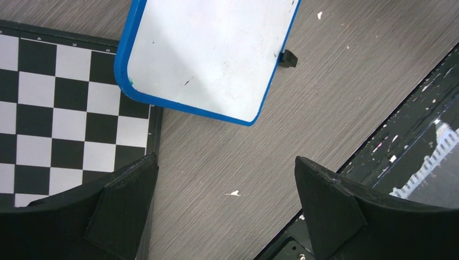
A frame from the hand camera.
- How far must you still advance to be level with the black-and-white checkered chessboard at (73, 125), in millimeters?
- The black-and-white checkered chessboard at (73, 125) lies ahead of the gripper tips, along the gripper axis, by 99 millimeters.
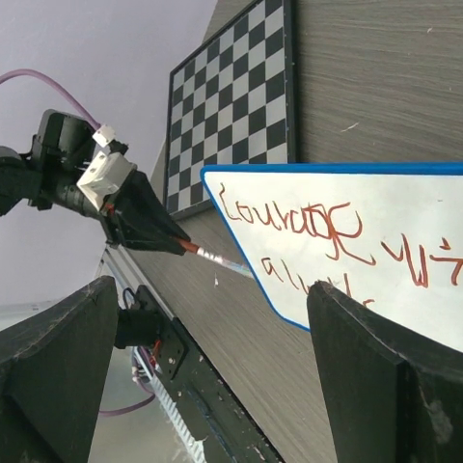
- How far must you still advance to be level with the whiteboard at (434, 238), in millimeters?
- The whiteboard at (434, 238) lies ahead of the gripper tips, along the gripper axis, by 72 millimeters.
